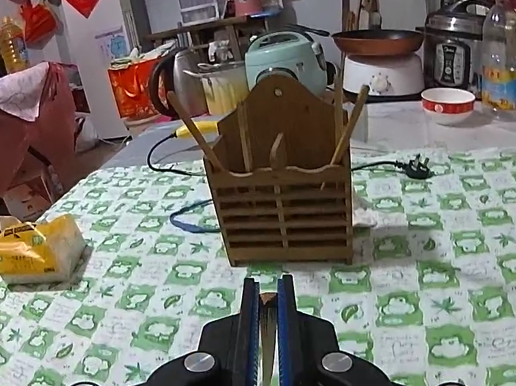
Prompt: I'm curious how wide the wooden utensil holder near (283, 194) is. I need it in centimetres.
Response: 14.3 centimetres

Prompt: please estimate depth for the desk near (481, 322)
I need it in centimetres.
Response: 28.6 centimetres

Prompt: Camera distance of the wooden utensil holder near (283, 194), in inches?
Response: 14.8 inches

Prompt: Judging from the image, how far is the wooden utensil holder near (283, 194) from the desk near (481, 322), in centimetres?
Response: 23.0 centimetres

